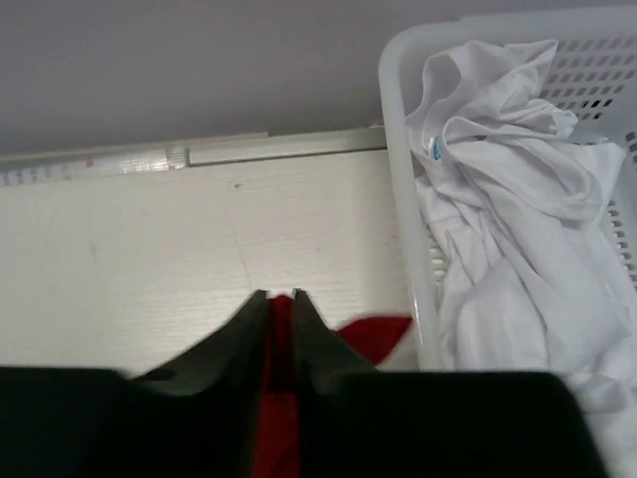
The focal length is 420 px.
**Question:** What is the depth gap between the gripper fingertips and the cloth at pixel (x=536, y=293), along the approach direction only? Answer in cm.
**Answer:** 7.8

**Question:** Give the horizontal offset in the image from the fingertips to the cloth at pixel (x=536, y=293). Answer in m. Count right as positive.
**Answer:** +0.170

